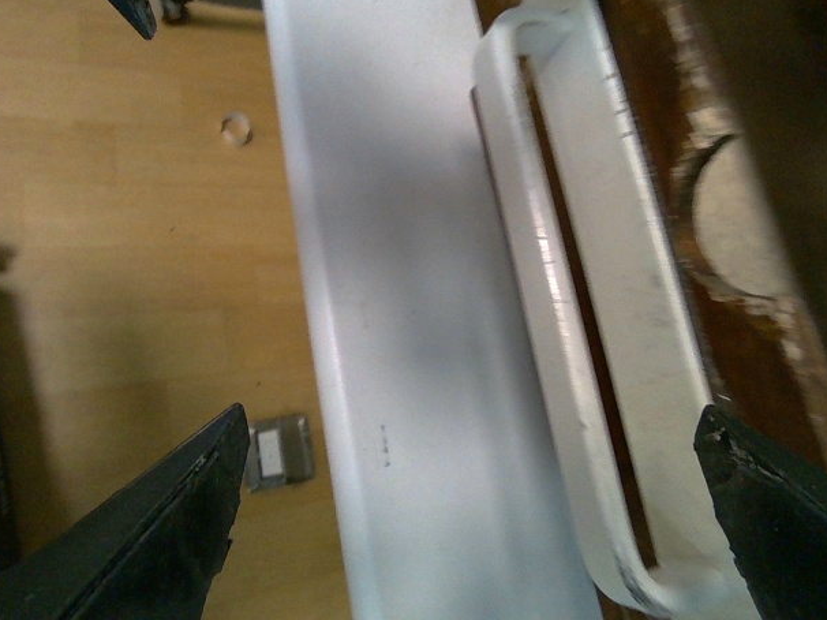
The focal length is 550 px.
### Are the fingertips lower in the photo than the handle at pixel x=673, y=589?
no

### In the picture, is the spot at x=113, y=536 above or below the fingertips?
below

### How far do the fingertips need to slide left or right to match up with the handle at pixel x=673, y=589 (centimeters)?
5.2 cm to the right

